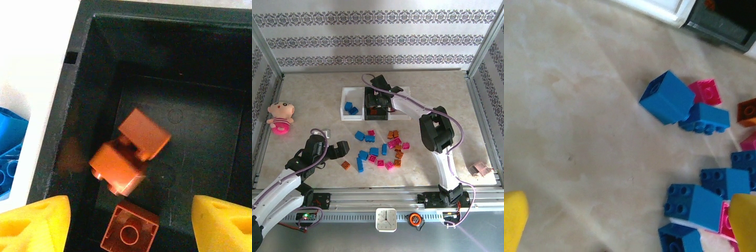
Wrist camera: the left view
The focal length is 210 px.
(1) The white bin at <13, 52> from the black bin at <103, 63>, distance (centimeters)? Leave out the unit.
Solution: 14.1
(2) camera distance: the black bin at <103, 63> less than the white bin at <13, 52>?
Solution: Yep.
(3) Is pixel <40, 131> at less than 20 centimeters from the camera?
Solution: Yep.
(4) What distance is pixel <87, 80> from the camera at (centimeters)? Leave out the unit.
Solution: 11.8
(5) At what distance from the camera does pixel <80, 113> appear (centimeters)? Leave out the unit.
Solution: 11.7
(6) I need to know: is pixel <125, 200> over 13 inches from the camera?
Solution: Nope.
